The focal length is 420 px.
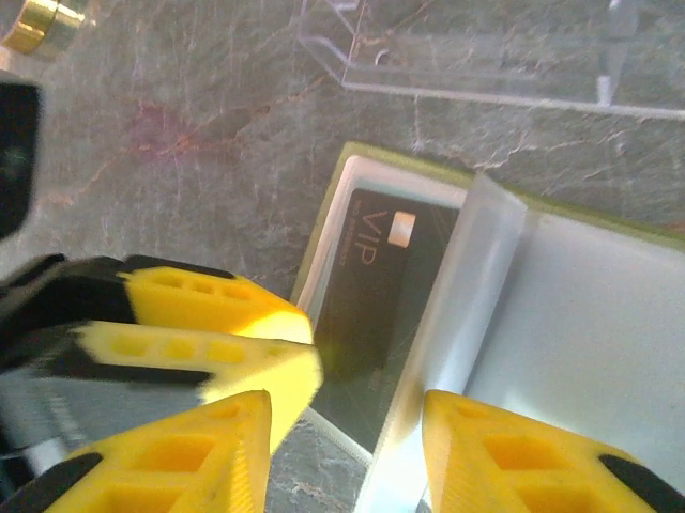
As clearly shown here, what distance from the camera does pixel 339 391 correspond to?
0.516 ft

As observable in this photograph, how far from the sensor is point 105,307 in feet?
0.442

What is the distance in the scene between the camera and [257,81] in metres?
0.207

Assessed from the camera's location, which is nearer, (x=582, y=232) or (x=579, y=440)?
(x=579, y=440)

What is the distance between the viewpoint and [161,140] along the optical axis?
255 mm

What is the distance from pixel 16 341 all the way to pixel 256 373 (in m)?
0.063

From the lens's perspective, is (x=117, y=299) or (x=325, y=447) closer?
(x=117, y=299)

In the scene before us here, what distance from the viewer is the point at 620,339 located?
11.5 centimetres

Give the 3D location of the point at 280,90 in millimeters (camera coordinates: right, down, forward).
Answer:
(-31, -77, 197)

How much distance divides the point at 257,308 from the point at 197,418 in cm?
6.7

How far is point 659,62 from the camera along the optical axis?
11.2 centimetres

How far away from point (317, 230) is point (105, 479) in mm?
130

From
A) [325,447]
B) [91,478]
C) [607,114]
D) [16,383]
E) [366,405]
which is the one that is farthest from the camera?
[325,447]

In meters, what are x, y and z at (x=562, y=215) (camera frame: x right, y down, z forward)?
(0.065, -0.011, 0.125)

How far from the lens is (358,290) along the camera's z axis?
0.155m

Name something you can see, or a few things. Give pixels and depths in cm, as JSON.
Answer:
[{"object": "raised translucent pocket leaf", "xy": [471, 299], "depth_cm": 12.0}]

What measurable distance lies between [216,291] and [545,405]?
0.367 ft

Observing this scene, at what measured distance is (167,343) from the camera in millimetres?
109
